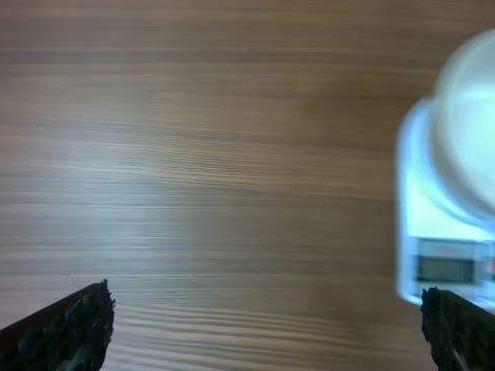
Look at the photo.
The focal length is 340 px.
<question>What is the depth gap between the gripper fingertips and the scale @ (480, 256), along the approach direction only? Answer in cm. Round it.</question>
<answer>18</answer>
<question>teleop check: sideways distance from claw to the scale? Answer in cm. Round it.</question>
<answer>right: 19</answer>
